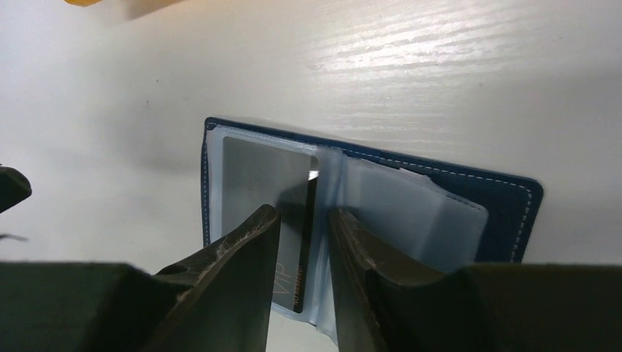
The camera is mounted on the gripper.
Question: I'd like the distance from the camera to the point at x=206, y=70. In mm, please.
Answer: ~176 mm.

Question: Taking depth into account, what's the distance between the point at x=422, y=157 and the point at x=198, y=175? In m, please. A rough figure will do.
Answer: ~0.13 m.

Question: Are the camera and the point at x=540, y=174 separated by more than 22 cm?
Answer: Nope.

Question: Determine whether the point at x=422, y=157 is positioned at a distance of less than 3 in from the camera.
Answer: Nope.

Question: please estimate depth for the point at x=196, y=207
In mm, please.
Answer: ~206 mm.

